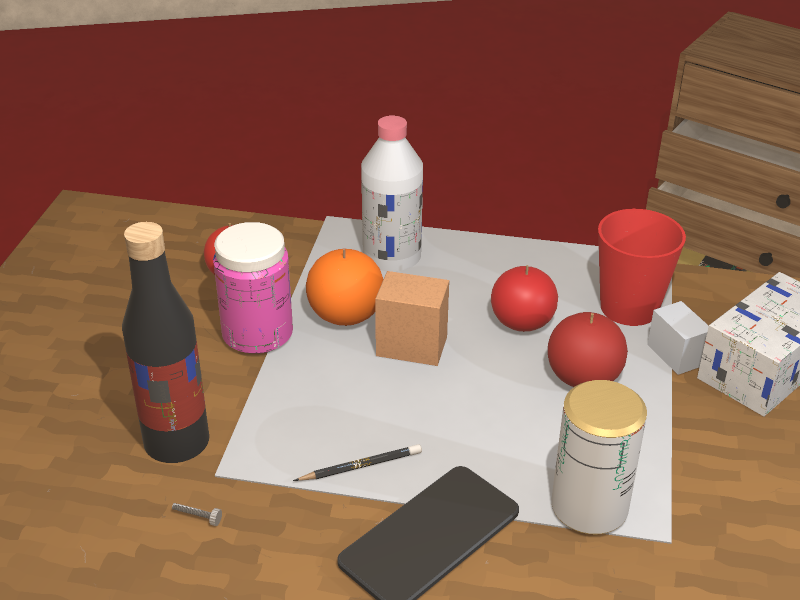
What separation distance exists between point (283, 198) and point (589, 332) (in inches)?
82.12

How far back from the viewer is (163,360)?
0.95m

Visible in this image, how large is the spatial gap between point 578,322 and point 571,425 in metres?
0.19

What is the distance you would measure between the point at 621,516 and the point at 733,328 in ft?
0.77

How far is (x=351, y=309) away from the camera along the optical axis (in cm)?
114.0

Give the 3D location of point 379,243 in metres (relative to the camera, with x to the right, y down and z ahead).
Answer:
(-0.022, -0.061, 1.236)

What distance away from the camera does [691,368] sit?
3.700 feet

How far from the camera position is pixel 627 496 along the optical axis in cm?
94.5

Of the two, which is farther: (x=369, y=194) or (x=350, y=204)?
(x=350, y=204)

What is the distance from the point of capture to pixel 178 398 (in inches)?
38.75

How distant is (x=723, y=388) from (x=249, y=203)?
210.4 centimetres

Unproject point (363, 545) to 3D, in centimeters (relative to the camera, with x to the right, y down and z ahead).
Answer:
(-3.0, 20.2, 94.2)

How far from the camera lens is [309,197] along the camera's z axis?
307.6 centimetres

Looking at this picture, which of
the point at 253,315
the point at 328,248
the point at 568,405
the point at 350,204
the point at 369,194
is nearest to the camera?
the point at 568,405

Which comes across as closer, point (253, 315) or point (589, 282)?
point (253, 315)

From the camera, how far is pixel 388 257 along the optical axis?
4.081 ft

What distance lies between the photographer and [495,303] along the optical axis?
1153 millimetres
